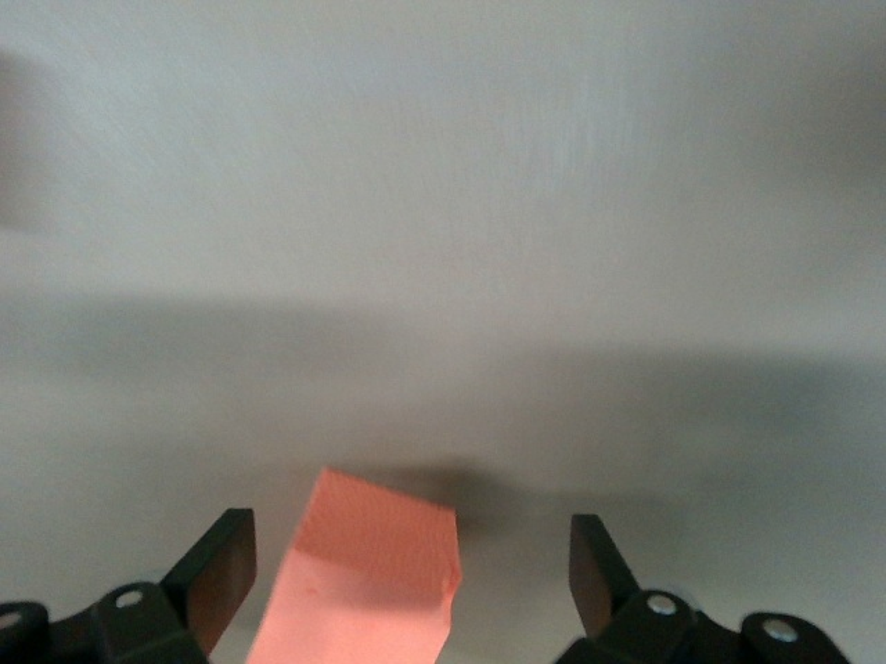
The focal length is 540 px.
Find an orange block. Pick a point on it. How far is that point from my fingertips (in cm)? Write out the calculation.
Where the fingertips would meet: at (413, 540), depth ≈ 16.4 cm
Orange block: at (370, 570), depth ≈ 15.5 cm
Forward = object depth - fingertip depth = 15.5 - 16.4 = -0.9 cm
Right of the fingertips ≈ -1.2 cm
Down from the fingertips ≈ 0.5 cm
Distance = √(forward² + right² + down²) = √((-0.9)² + (-1.2)² + 0.5²) = 1.6 cm
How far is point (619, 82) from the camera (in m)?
0.180
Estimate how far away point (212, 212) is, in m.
0.188
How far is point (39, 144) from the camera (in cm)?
18.5
